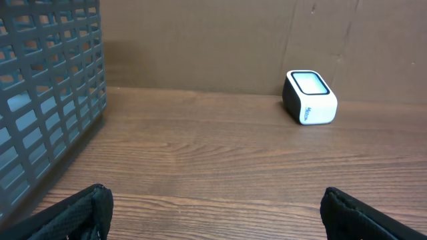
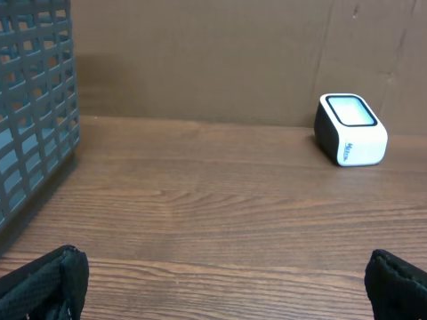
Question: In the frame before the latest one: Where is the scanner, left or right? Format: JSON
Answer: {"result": "right"}

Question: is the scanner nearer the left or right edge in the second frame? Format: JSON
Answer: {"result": "right"}

